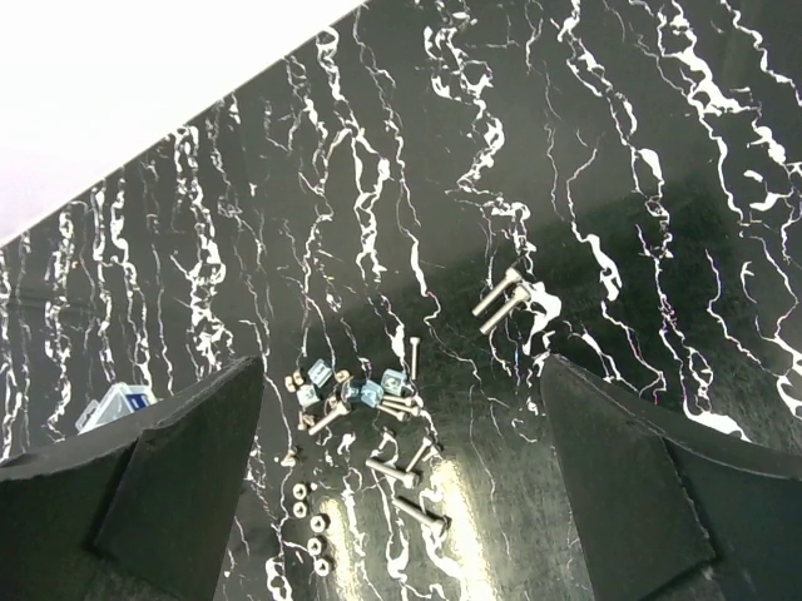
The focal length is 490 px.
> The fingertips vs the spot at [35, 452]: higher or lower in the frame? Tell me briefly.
In the frame, the fingertips appear higher than the spot at [35, 452].
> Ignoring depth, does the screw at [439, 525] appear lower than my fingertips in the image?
Yes.
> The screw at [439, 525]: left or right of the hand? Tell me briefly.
To reach the screw at [439, 525], the hand has to go right.
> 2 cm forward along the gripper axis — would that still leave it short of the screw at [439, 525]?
Yes.
